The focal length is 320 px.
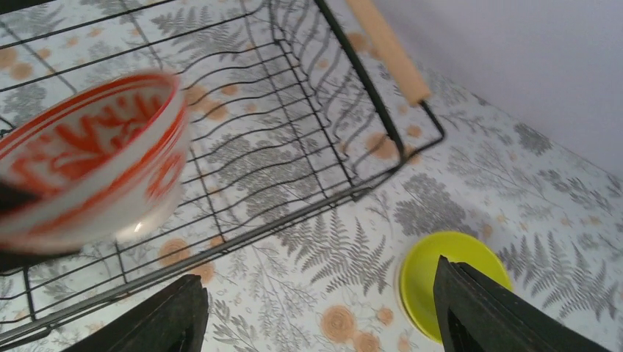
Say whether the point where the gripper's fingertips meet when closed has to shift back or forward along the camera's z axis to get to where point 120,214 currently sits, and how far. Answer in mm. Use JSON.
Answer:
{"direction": "forward", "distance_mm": 47}

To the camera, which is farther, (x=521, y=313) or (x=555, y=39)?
(x=555, y=39)

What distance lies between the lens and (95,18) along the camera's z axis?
0.49 metres

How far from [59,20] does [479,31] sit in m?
0.62

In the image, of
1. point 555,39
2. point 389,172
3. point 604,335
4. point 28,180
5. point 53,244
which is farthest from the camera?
point 604,335

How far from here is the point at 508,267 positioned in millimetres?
398

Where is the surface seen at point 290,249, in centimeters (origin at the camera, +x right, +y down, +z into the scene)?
(-2.8, 8.9, 39.4)

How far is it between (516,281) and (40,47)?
74.7 cm

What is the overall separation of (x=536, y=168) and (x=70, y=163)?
1.734 feet

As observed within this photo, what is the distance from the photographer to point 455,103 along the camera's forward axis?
470mm

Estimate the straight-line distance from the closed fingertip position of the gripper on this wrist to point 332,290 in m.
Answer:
0.30

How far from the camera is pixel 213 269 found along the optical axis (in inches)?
15.11

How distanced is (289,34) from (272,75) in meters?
0.08

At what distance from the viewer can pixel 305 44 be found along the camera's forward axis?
0.49 metres

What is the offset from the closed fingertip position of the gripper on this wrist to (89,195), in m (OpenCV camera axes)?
(-0.094, -0.027, 0.034)

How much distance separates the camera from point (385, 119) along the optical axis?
0.933 feet

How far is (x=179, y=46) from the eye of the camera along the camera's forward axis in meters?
0.48

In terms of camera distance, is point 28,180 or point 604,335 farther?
point 604,335

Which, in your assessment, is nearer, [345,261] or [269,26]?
[345,261]

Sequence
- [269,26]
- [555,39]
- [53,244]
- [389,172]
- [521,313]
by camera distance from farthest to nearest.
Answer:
1. [269,26]
2. [555,39]
3. [389,172]
4. [53,244]
5. [521,313]

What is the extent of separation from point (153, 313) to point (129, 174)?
0.290 ft

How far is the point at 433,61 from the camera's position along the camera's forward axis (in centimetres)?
47.7

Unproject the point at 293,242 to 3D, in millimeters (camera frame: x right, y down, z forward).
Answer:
(-24, 80, 398)

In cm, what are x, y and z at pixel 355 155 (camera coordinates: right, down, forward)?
(5.9, -3.3, 43.8)

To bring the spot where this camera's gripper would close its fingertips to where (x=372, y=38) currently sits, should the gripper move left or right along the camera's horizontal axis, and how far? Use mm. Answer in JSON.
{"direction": "right", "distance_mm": 48}

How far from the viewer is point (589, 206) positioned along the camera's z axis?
42.8cm

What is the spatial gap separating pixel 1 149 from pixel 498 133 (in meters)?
0.53
